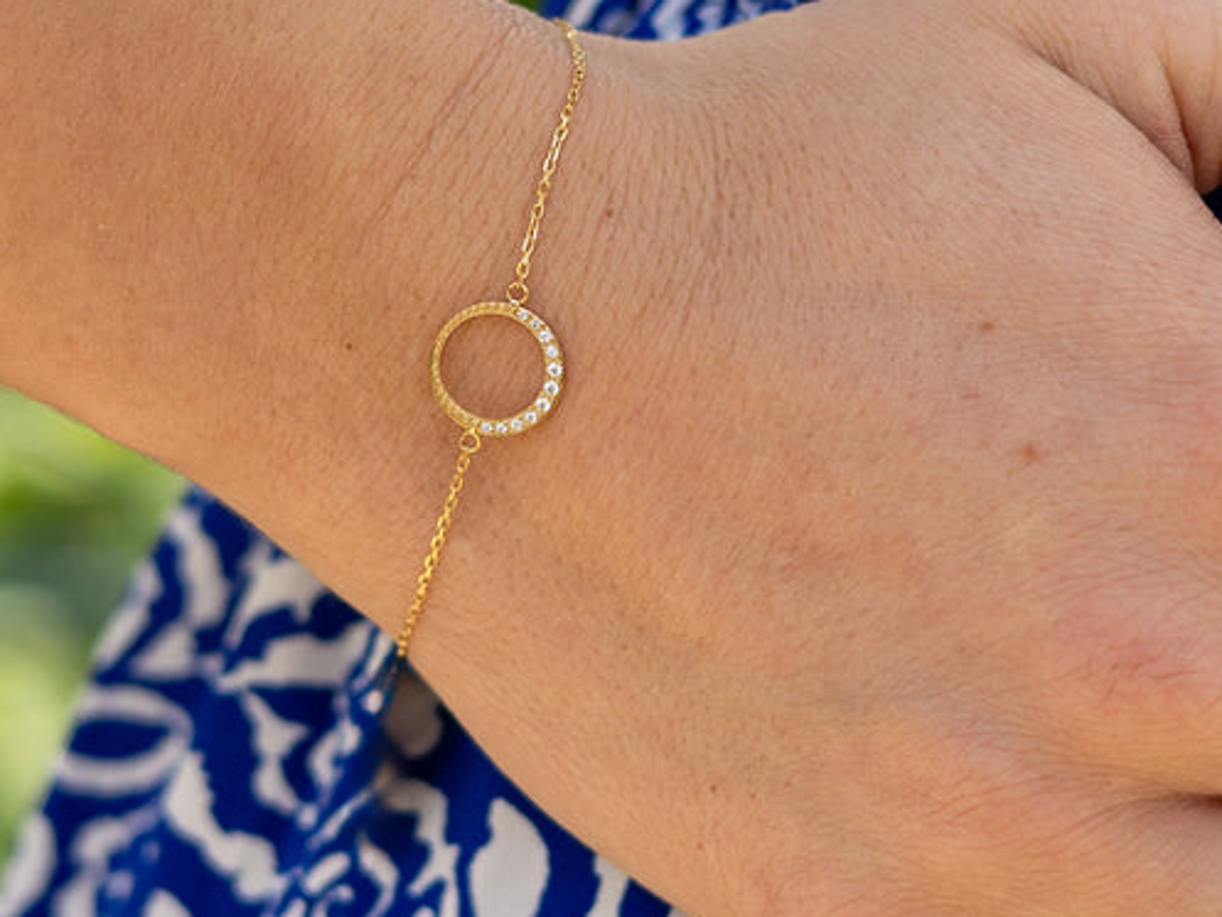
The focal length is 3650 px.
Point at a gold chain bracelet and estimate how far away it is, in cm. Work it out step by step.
Pixel: (532, 328)
Edges: (394, 672), (576, 33)
Apparent size = sqrt((576 - 394)^2 + (672 - 33)^2) = 664 px
Real size: about 5.7 cm
Depth = focal length * real size / apparent size = 3650 * 5.7 / 664 = 31.3 cm
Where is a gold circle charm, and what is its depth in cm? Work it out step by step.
Pixel: (544, 387)
Edges: (490, 436), (512, 301)
Apparent size = sqrt((512 - 490)^2 + (436 - 301)^2) = 137 px
Real size: about 1.2 cm
Depth = focal length * real size / apparent size = 3650 * 1.2 / 137 = 32.0 cm
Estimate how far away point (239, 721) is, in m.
0.382
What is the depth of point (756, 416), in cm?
31.0
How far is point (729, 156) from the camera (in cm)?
31.6
